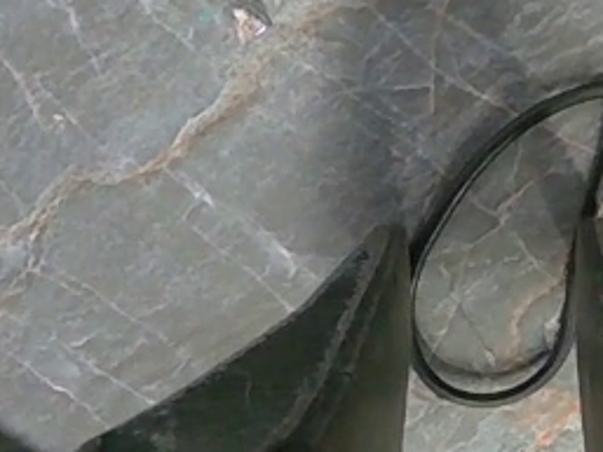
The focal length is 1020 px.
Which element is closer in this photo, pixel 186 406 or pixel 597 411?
pixel 186 406

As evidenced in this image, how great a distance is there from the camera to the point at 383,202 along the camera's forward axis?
0.493 ft

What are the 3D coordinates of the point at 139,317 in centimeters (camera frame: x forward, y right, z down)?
(16.7, -2.4, 1.4)

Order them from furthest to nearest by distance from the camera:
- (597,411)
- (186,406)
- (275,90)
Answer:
1. (275,90)
2. (597,411)
3. (186,406)

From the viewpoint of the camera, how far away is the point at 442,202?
0.488 feet

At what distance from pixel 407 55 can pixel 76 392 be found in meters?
0.079

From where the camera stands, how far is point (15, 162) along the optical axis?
15.7cm

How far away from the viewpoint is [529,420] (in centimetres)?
16.5

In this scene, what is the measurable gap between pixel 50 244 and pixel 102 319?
1.5cm

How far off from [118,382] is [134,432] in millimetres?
92

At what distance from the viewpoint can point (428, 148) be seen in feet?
0.475

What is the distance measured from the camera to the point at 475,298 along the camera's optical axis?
155 millimetres

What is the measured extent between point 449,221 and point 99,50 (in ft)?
0.180

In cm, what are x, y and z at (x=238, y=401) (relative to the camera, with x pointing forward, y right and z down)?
(8.8, -0.5, 1.4)

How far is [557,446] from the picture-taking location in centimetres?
16.7

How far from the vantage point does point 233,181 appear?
0.153 meters

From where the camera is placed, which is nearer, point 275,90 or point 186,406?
point 186,406

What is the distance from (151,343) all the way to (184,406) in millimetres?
81

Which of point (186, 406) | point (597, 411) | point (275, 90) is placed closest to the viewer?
point (186, 406)

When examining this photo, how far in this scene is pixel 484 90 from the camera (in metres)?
0.139

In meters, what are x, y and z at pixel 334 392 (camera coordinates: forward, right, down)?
(0.088, 0.003, 0.014)

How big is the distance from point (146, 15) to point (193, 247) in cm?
3.6
